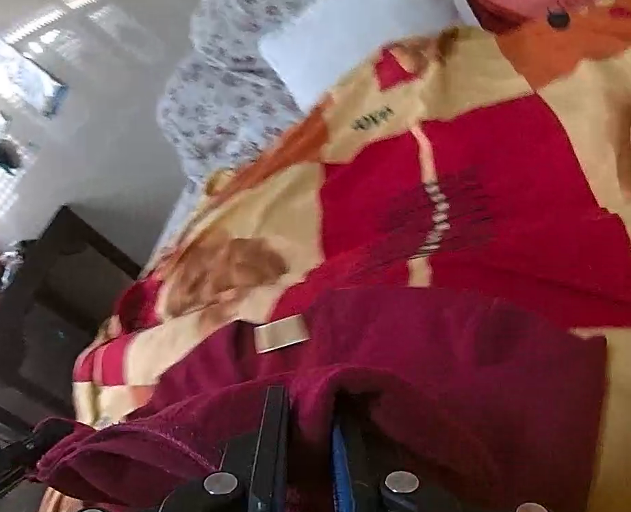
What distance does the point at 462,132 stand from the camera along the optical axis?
360 millimetres

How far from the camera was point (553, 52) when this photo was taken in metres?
0.343

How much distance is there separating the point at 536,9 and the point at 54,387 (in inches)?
104.74

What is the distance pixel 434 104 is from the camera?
15.67 inches

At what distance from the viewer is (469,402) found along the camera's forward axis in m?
0.174

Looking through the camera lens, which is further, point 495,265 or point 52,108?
point 52,108

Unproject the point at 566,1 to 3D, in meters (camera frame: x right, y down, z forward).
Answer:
(0.377, -0.393, 0.468)

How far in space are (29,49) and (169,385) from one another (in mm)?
1488

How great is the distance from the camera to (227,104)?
923mm

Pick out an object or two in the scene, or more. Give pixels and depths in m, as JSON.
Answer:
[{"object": "dark cabinet", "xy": [48, 301], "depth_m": 2.148}]

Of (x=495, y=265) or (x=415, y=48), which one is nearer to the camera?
(x=495, y=265)

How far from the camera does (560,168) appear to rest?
0.273 metres

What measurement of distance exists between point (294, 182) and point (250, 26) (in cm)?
54.8

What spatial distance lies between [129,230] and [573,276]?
1.891m

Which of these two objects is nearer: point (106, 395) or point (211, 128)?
point (106, 395)

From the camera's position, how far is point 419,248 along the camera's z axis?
0.316 m

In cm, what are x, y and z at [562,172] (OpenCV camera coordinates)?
(18.2, -6.5, 27.0)

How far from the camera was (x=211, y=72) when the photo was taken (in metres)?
0.915
